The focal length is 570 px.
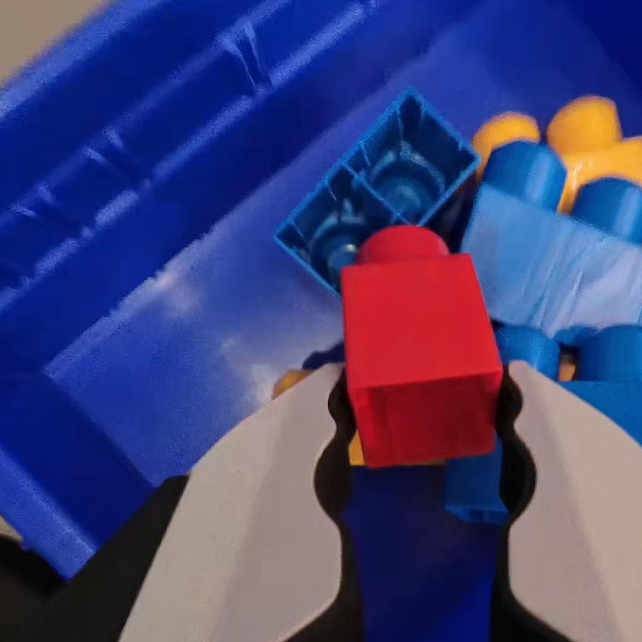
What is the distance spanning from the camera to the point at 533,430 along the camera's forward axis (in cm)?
9.7

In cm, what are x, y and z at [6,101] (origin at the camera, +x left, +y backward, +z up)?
(6.5, -15.0, 4.5)

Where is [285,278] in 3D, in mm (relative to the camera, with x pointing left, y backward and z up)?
(11, -243, 13)

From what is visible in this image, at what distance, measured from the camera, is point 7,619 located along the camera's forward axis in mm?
222

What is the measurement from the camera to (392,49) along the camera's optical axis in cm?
23.0

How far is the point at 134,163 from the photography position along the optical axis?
0.617ft

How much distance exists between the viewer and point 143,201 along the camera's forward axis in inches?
8.04

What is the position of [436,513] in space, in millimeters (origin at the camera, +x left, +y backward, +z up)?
(-50, -227, -83)

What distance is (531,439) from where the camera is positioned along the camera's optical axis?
95 millimetres

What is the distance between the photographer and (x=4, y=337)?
0.698 ft

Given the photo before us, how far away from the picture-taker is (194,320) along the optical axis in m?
0.24

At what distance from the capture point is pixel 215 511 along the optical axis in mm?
88
